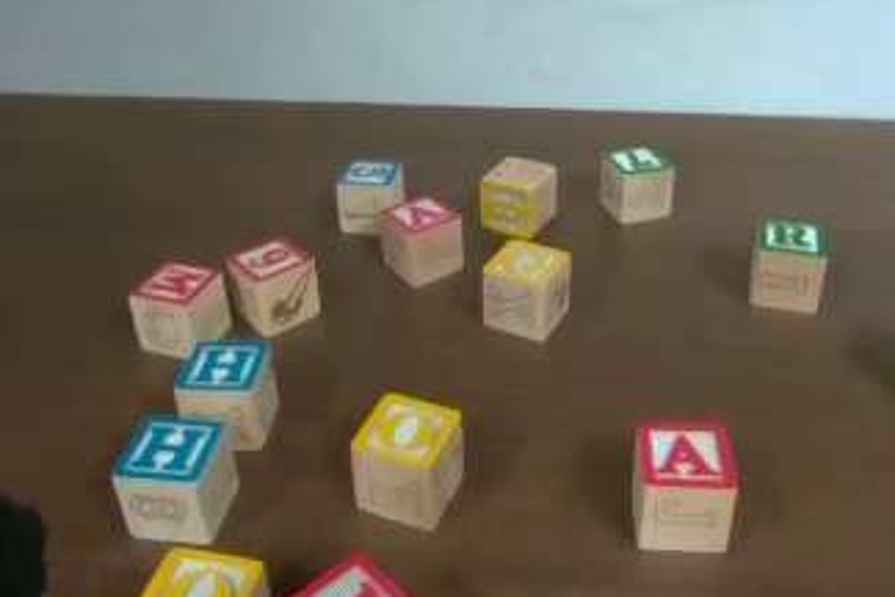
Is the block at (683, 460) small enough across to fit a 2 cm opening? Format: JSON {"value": false}
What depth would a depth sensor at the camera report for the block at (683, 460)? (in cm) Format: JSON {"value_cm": 29.6}
